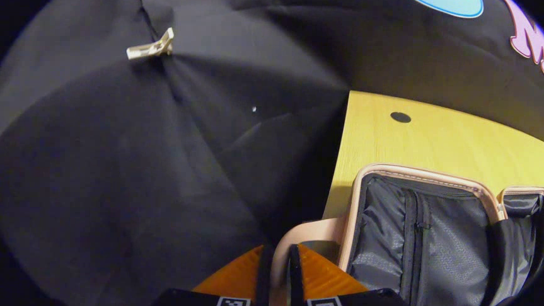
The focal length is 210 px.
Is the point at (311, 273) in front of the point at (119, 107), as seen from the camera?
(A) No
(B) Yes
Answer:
B
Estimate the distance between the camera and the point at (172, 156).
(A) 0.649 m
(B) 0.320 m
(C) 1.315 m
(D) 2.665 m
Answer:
B
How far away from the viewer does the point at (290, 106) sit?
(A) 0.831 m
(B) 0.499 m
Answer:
B
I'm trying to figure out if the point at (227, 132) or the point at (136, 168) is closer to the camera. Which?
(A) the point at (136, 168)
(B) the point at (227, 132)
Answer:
A
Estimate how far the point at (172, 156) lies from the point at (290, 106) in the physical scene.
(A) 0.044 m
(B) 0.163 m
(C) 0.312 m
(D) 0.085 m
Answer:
C
